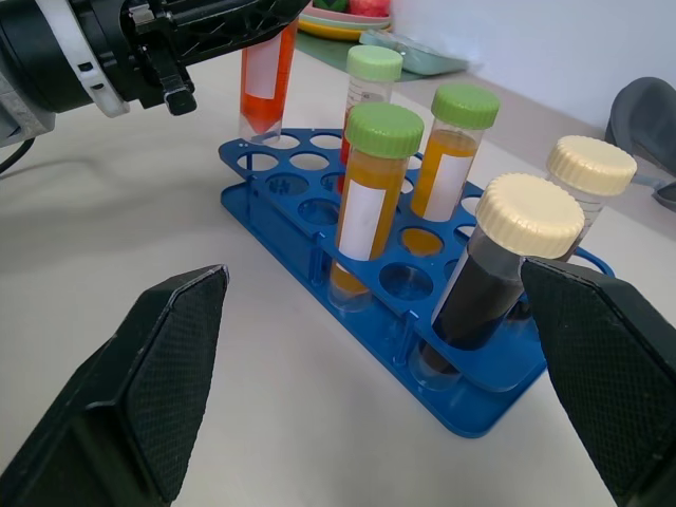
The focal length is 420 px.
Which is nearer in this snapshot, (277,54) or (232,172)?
(277,54)

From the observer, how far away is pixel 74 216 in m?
0.28

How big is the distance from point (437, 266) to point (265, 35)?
0.480 ft

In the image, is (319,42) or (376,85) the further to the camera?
(319,42)

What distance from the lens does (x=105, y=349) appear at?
2.45 inches

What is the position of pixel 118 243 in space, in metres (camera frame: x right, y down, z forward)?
(-0.137, -0.004, 0.266)

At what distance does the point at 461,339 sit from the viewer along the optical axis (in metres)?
0.18

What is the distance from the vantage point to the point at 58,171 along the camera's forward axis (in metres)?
0.32

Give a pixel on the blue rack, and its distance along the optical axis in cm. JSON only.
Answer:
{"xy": [316, 216], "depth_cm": 25.7}

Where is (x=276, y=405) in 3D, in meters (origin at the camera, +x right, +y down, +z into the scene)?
(-0.026, 0.074, 0.198)

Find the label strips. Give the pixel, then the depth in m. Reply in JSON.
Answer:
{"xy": [363, 220], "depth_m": 0.207}

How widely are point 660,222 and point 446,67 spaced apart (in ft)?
1.31

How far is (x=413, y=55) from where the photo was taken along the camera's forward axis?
0.61m

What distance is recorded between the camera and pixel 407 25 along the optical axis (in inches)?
27.63

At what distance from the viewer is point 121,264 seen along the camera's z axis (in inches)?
9.96

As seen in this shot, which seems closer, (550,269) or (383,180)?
(550,269)

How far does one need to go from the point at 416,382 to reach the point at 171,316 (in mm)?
169

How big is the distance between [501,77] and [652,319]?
2.122ft

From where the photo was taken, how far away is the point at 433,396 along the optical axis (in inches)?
8.19
